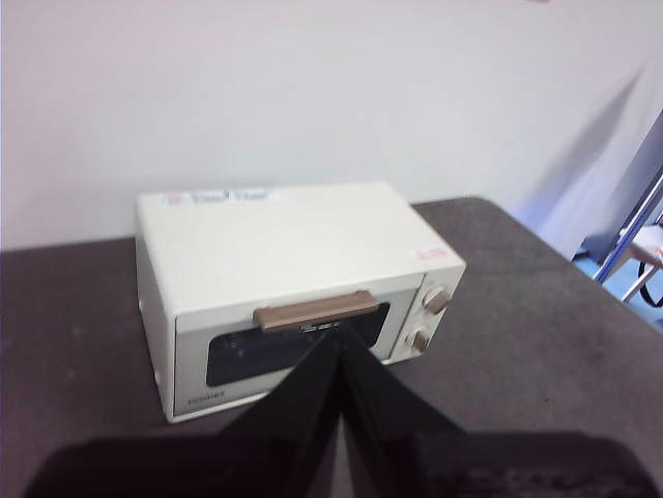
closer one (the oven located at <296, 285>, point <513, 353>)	The oven located at <296, 285>.
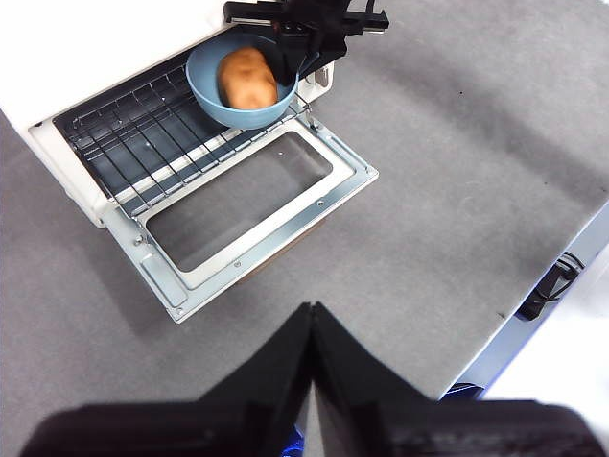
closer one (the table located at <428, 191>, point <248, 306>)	Point <248, 306>.
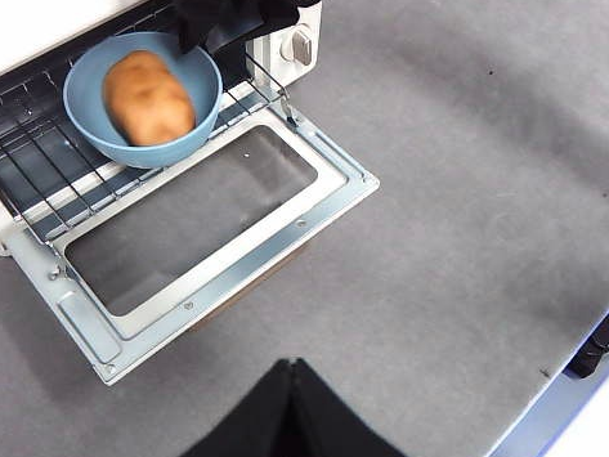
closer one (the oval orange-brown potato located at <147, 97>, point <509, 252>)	The oval orange-brown potato located at <147, 97>.
